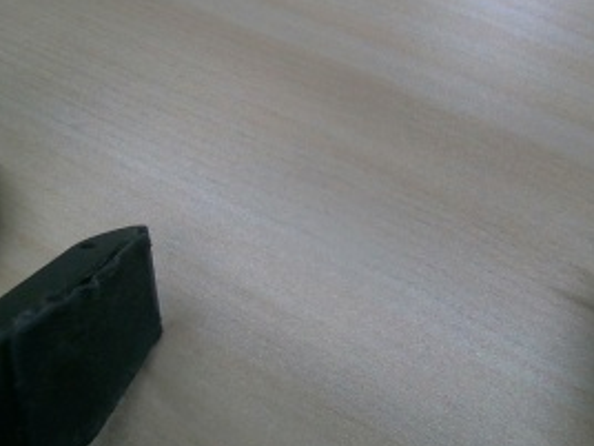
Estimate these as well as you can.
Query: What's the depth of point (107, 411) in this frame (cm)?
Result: 7.5 cm
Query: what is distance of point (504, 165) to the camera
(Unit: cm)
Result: 11.0 cm
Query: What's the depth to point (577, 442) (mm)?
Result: 85 mm
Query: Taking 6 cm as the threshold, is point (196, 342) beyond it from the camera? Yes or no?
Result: yes
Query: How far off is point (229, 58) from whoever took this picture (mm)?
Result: 131 mm
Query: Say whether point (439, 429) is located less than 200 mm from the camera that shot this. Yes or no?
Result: yes
